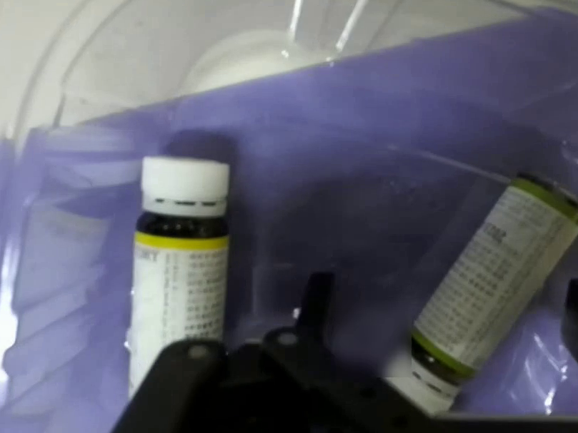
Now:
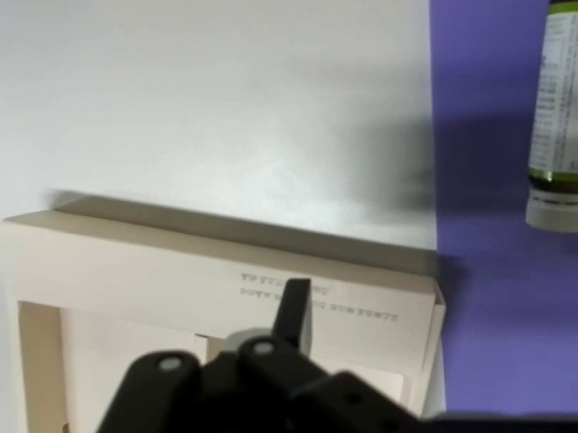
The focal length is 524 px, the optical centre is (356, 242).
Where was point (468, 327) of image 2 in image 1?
out of view
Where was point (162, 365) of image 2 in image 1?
on the gripper
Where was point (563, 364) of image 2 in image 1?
out of view
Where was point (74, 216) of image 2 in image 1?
out of view
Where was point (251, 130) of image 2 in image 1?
out of view
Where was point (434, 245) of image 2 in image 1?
out of view
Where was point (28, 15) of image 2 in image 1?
out of view
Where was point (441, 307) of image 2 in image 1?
out of view
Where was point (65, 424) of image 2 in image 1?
out of view
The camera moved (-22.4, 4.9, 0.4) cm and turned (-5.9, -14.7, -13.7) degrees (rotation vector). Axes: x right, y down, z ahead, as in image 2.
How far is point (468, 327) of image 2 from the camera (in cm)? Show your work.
In image 1: out of view, so can't triangulate
Depth ≈ 22.3 cm
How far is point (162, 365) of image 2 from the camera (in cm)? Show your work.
In image 1: it moves with the camera, so can't triangulate
Depth ≈ 10.5 cm
